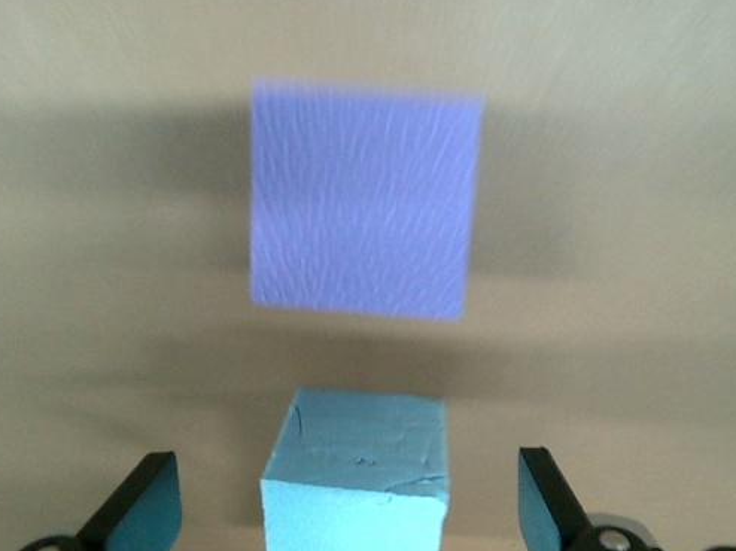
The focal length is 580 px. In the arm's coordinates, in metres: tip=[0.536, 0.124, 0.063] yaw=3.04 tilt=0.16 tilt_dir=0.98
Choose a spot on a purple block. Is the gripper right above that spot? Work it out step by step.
Purple block: pixel (367, 200)
Where the gripper would land: (371, 363)
Offset right in the picture ≈ 0.006 m
Offset up in the picture ≈ 0.076 m
Picture right, in the arm's axes = (cos(yaw), sin(yaw)) = (cos(3.04), sin(3.04)) = (-0.995, 0.101)
Picture up, in the arm's axes = (-sin(yaw), cos(yaw)) = (-0.101, -0.995)
Move = offset right × picture right + offset up × picture up = 0.006 × (-0.995, 0.101) + 0.076 × (-0.101, -0.995) = (-0.014, -0.075) m
Goal = tip + move = (0.536, 0.124) + (-0.014, -0.075) = (0.522, 0.049) m
Length of the move = √((-0.014)² + (-0.075)²) = 0.076 m
Lined up (within 0.02 m)? 0.076 ≥ 0.02, so no
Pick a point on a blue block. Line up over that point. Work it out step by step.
Blue block: pixel (362, 450)
Where the gripper would land: (371, 363)
Offset right in the picture ≈ 0.000 m
Offset up in the picture ≈ -0.012 m
Picture right, in the arm's axes = (cos(yaw), sin(yaw)) = (cos(3.04), sin(3.04)) = (-0.995, 0.101)
Picture up, in the arm's axes = (-sin(yaw), cos(yaw)) = (-0.101, -0.995)
Move = offset right × picture right + offset up × picture up = 0.000 × (-0.995, 0.101) + (-0.012) × (-0.101, -0.995) = (0.001, 0.012) m
Goal = tip + move = (0.536, 0.124) + (0.001, 0.012) = (0.537, 0.136) m
Length of the move = √(0.001² + 0.012²) = 0.012 m
Lined up before the move (within 0.02 m)? 0.012 < 0.02, so yes
